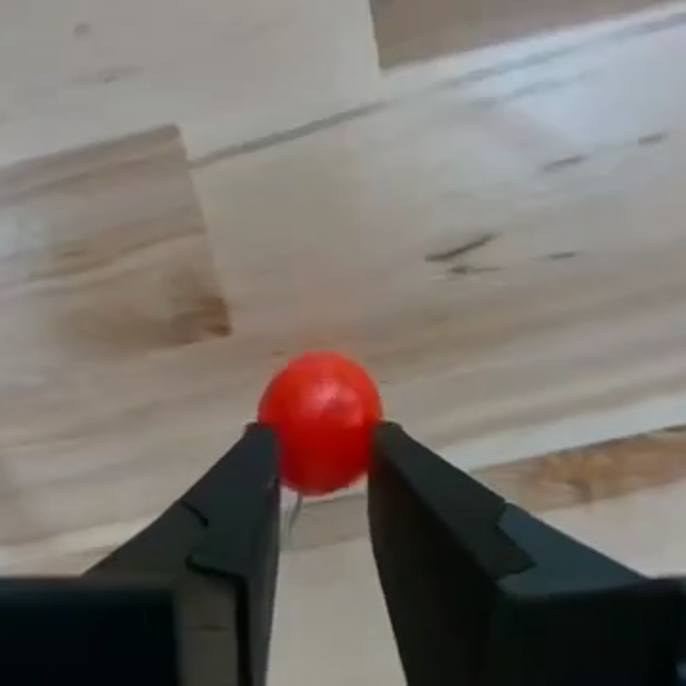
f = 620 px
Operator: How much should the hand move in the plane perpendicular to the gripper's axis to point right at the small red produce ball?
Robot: left 0.1 inches / up 0.3 inches
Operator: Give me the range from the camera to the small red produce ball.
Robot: around 4.3 inches
